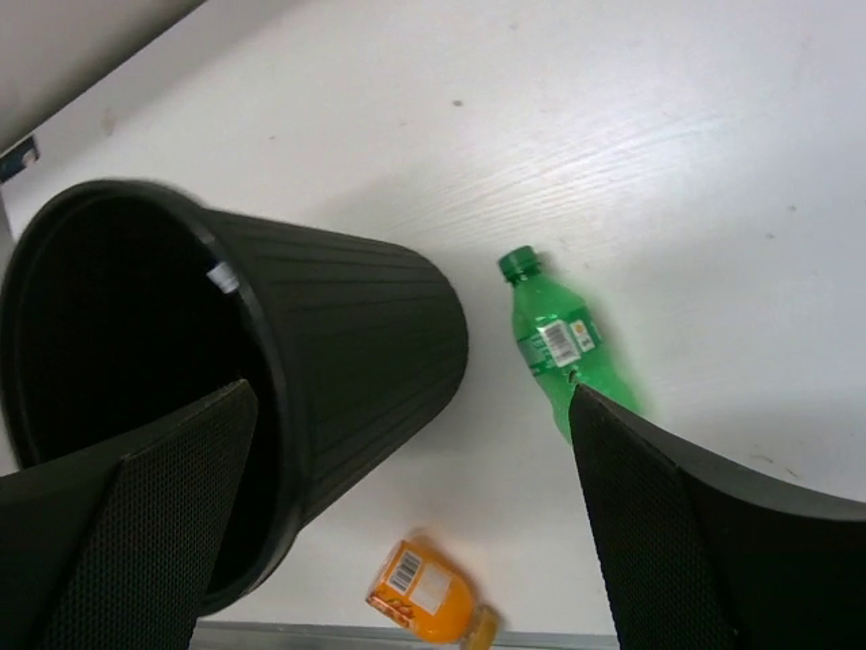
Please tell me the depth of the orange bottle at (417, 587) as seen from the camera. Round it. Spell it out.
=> forty-seven centimetres
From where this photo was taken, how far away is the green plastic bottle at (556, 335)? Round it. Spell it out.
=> thirty-nine centimetres
